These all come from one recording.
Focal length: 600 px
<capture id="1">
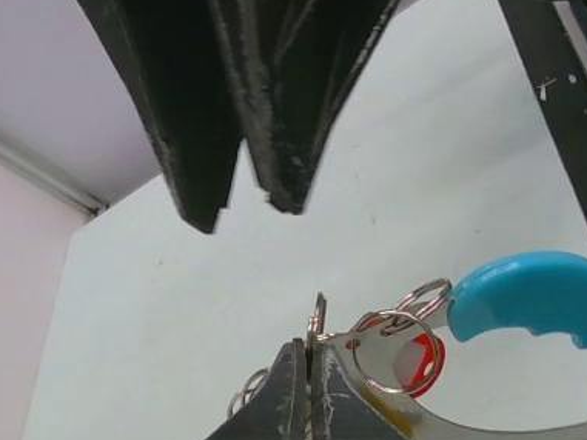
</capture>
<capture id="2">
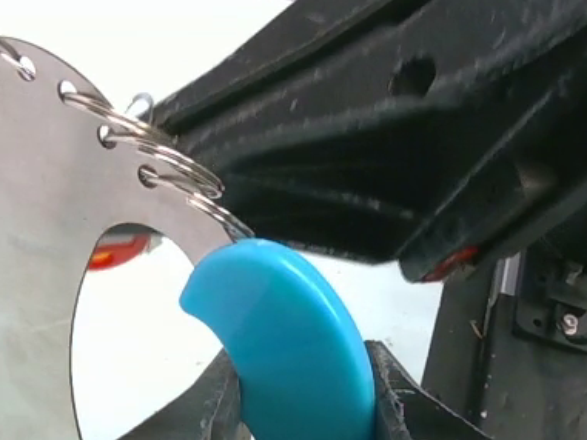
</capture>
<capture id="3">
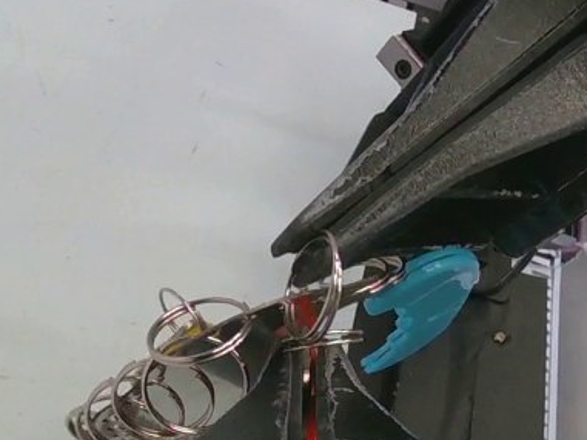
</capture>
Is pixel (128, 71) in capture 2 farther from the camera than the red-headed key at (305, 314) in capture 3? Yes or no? Yes.
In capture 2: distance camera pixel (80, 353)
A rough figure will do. 368 mm.
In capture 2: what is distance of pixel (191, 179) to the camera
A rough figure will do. 122 mm.
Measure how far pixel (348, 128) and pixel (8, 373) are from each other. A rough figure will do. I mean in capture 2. 107 mm.
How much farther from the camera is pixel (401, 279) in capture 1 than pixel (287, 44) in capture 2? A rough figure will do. 353 mm.
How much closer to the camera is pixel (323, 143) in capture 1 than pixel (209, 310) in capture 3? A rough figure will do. 275 mm.
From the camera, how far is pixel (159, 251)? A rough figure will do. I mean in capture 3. 468 mm.
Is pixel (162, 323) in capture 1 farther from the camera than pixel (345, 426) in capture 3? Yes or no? Yes.
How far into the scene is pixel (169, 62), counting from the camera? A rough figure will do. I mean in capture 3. 583 mm.
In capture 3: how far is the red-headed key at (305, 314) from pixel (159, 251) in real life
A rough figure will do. 340 mm.
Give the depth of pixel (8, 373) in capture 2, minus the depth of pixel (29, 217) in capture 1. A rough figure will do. -763 mm.
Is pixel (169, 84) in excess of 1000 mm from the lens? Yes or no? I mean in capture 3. No.
